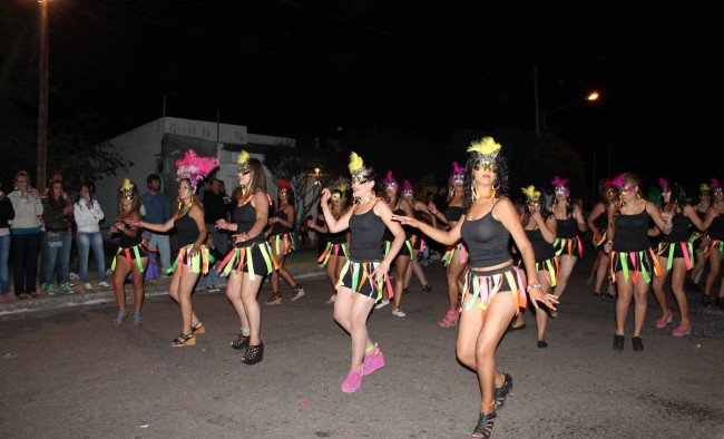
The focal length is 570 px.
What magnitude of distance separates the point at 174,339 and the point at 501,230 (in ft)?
14.2

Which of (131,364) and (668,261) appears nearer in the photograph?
(131,364)

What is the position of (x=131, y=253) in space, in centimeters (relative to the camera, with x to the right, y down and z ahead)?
(-290, 43, 718)

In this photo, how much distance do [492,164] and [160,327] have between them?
16.5ft

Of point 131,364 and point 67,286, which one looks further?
point 67,286

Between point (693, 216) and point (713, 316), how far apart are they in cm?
169

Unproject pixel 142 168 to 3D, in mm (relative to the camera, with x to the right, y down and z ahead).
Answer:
(-9997, -2303, 25906)

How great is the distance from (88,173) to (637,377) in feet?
54.9

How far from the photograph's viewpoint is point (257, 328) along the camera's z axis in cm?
586

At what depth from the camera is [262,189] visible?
6074mm

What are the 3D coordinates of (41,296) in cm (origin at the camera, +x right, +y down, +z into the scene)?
(-510, 123, 909)

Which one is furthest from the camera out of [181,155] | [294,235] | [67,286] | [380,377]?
[181,155]

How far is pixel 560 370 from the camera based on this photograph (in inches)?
223

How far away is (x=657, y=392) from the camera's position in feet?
16.5

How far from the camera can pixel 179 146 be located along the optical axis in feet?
80.6

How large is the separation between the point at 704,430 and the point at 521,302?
64.6 inches

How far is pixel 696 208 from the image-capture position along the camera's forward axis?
31.1 feet

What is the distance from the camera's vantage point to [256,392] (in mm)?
5016

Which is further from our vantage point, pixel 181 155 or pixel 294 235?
pixel 181 155

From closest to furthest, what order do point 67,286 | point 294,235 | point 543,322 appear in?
point 543,322, point 67,286, point 294,235

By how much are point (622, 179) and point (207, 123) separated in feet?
77.8

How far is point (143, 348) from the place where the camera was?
6.38 m

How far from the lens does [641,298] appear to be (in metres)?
6.15
